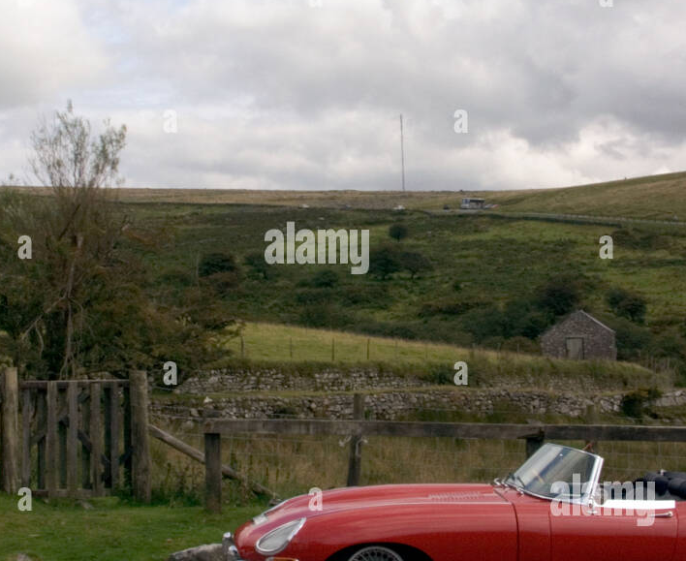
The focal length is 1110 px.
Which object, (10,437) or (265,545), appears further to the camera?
(10,437)

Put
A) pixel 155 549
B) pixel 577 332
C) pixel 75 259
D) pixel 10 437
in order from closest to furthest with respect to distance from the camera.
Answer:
pixel 155 549, pixel 10 437, pixel 75 259, pixel 577 332

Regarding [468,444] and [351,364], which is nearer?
[468,444]

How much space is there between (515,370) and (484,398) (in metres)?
3.14

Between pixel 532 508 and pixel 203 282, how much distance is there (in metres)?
20.9

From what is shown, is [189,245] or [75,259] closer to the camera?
[75,259]

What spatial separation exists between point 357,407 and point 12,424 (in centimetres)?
384

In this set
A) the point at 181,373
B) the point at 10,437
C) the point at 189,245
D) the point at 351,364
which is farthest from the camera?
the point at 189,245

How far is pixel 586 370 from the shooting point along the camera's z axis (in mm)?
42318

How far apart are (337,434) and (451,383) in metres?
27.8

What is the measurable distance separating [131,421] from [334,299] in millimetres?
53920

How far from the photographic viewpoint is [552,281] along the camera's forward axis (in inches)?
2424

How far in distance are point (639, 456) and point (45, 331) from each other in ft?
31.7

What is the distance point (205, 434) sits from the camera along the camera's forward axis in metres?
10.3

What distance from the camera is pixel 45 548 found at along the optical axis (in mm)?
9036

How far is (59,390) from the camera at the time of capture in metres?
11.6

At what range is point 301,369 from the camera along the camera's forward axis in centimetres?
3738

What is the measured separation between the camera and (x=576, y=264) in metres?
75.4

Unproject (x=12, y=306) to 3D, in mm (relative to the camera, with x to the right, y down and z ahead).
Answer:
(-5216, 414, 17346)

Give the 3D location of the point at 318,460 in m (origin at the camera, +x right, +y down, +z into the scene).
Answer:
(-0.32, 2.31, 14.19)

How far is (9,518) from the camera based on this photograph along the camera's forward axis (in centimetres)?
998

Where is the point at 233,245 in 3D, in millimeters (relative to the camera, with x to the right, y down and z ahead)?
(-7838, -2498, 79497)

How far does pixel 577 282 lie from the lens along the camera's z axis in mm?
63808
